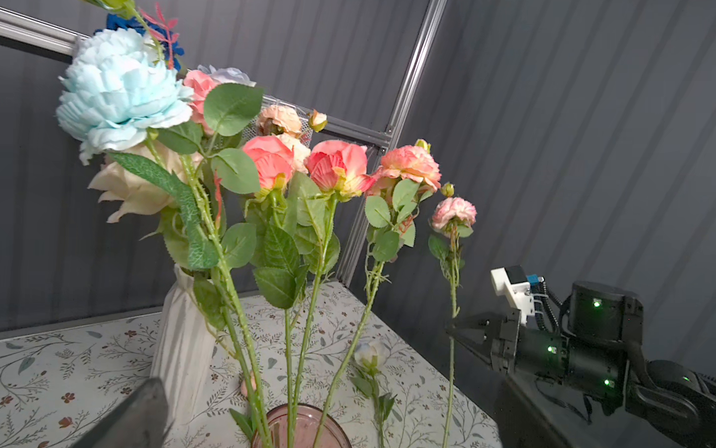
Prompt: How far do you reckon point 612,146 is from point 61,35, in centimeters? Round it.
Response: 96 cm

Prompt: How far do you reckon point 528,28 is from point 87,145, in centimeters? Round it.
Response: 89 cm

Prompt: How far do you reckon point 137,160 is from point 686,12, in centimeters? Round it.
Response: 89 cm

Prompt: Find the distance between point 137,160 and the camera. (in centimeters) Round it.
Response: 19 cm

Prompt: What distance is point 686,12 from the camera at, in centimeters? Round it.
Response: 62 cm

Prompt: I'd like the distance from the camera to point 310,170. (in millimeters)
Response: 393 mm

